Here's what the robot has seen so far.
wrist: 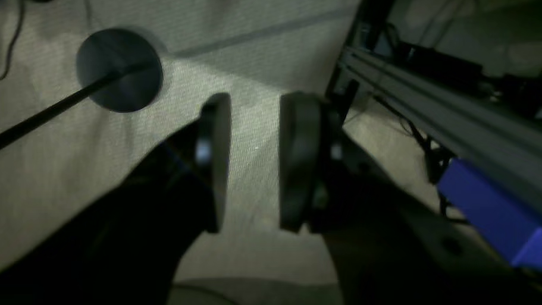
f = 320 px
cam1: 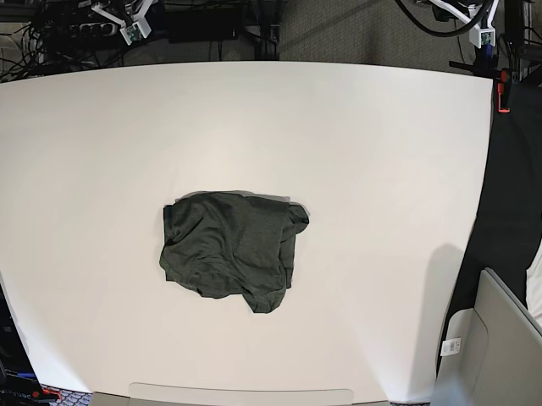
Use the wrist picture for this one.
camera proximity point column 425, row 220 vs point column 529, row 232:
point column 425, row 220
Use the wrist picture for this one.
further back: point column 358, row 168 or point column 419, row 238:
point column 358, row 168
